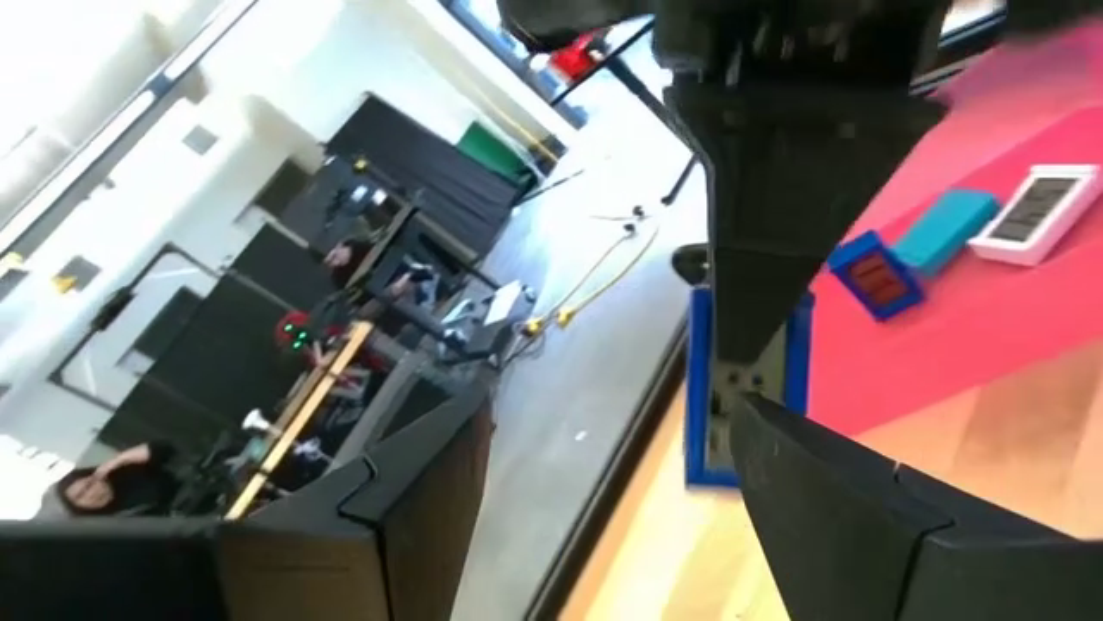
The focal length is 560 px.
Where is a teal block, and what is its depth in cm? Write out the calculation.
Position in the image: (959, 214)
Edge pixels: (910, 266), (981, 191)
Size in pixels = sqrt((981 - 910)^2 + (266 - 191)^2) = 103 px
True size ≈ 6.4 cm
Depth = focal length * true size / size in pixels = 560 * 6.4 / 103 = 34.8 cm
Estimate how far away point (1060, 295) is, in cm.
25.8
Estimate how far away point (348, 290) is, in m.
3.246
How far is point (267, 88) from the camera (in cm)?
438.5
